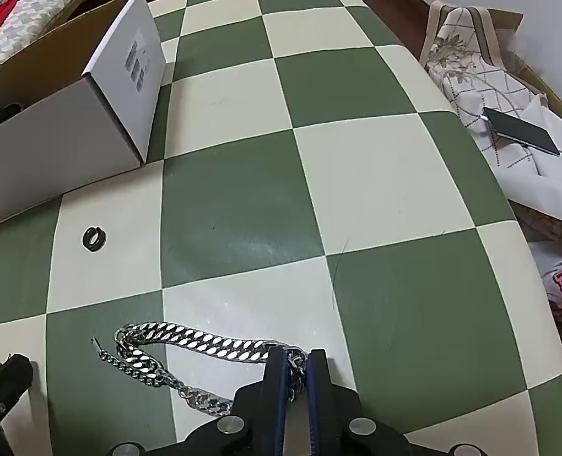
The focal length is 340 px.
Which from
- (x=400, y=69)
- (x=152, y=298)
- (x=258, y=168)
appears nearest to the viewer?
(x=152, y=298)

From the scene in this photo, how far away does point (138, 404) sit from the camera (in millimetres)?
121

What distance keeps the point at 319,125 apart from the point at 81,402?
7.38 inches

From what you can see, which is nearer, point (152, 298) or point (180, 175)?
point (152, 298)

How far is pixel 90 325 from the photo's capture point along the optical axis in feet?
0.464

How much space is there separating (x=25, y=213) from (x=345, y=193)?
0.208 metres

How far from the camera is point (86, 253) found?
162 millimetres

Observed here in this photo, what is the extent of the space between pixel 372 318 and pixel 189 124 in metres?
0.152

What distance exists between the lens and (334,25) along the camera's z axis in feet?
0.795

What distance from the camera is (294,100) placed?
19.6 cm

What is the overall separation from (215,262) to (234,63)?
15.6 centimetres

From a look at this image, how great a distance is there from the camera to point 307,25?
0.805ft

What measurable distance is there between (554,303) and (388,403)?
0.515m

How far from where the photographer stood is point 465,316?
0.405 ft

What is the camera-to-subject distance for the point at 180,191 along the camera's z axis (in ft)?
0.563

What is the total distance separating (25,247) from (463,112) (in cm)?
62.9

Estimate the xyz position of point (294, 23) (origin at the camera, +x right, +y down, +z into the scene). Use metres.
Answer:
(0.009, -0.172, 0.248)

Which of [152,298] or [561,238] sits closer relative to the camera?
[152,298]

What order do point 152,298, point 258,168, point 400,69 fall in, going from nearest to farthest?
point 152,298, point 258,168, point 400,69

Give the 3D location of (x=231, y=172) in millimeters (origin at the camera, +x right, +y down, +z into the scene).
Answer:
(-26, -29, 173)

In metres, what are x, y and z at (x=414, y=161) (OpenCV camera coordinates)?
(0.068, -0.036, 0.165)

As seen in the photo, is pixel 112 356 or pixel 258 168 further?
pixel 258 168

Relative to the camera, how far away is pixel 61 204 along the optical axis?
183 mm
